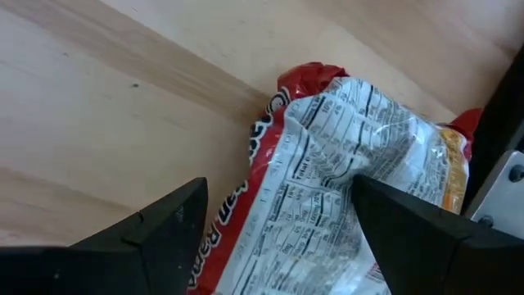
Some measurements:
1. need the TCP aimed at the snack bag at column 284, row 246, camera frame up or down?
Down, in the camera frame.
